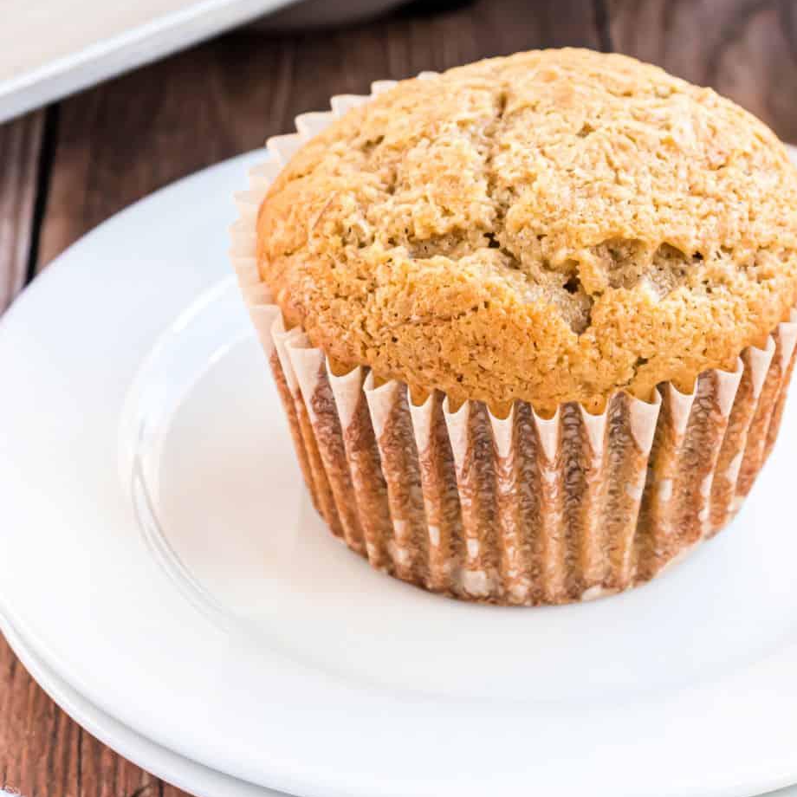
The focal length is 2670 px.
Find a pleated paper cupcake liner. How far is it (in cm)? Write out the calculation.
Pixel: (513, 463)
Endpoints: (284, 403), (737, 505)
Size in pixels = sqrt((737 - 284)^2 + (505 - 403)^2) = 464 px
True size ≈ 5.5 cm
Depth = focal length * true size / size in pixels = 2670 * 5.5 / 464 = 31.6 cm
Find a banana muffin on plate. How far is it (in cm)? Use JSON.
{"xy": [527, 317], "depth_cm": 30.4}
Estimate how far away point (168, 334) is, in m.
0.345
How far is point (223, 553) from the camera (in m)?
0.321
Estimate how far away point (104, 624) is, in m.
0.305
